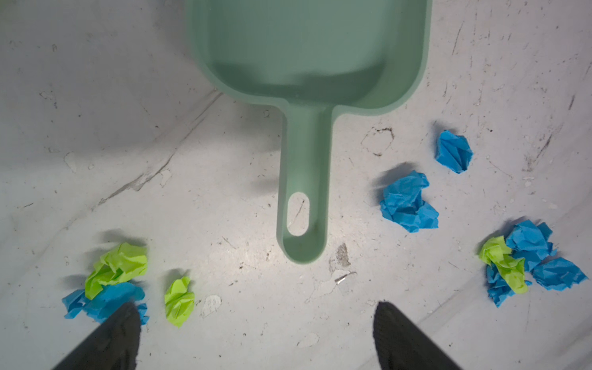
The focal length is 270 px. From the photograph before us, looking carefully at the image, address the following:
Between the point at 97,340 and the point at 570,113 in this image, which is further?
the point at 570,113

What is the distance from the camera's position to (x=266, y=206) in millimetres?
189

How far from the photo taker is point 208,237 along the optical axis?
7.16 inches

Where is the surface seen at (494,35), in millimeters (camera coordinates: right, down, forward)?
(140, -101, 208)

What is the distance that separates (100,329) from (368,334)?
21.5cm

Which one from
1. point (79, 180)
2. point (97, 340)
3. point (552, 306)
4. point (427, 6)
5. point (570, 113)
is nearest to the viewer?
point (97, 340)

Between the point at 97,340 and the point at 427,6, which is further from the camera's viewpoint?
the point at 427,6

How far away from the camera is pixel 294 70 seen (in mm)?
172

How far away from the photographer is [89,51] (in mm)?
136

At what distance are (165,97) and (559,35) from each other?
0.29m

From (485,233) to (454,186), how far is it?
53 millimetres

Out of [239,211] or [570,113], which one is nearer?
[239,211]

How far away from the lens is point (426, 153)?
0.708ft

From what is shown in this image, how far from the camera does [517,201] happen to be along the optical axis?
0.823ft

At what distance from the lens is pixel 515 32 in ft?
0.70

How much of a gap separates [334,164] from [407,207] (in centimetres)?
5.7

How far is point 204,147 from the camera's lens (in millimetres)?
167

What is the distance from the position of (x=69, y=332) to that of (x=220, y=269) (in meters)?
0.11

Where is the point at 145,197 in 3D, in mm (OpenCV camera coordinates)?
(-98, 8, 164)

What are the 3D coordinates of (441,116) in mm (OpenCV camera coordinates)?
(105, -48, 212)

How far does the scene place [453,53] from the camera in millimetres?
202

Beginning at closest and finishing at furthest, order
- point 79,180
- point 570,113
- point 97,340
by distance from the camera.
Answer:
1. point 97,340
2. point 79,180
3. point 570,113

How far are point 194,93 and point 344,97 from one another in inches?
3.88
